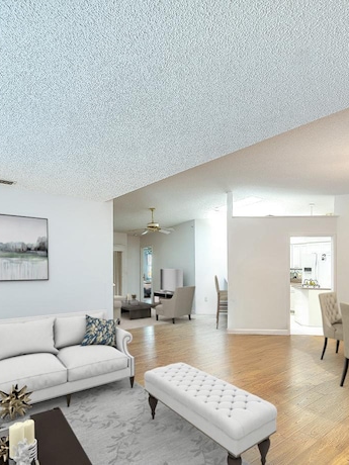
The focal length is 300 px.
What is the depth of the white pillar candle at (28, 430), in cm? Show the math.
Edge pixels: (28, 419), (29, 443)
Actual span ≈ 14.1 cm
Span in the image = √((29 − 28)² + (443 − 419)²) = 24 px
Depth = focal length × actual span / span in the image = 300 × 14.1 / 24 = 176.2 cm
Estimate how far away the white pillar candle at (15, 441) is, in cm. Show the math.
Edge pixels: (13, 423), (14, 459)
Actual span ≈ 19.8 cm
Span in the image = √((14 − 13)² + (459 − 423)²) = 36 px
Depth = focal length × actual span / span in the image = 300 × 19.8 / 36 = 165.0 cm
